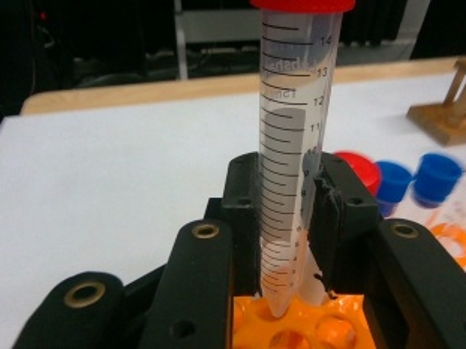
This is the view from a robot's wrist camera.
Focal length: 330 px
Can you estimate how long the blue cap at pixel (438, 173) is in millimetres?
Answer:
22 millimeters.
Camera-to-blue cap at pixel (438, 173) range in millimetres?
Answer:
Looks like 130 millimeters.
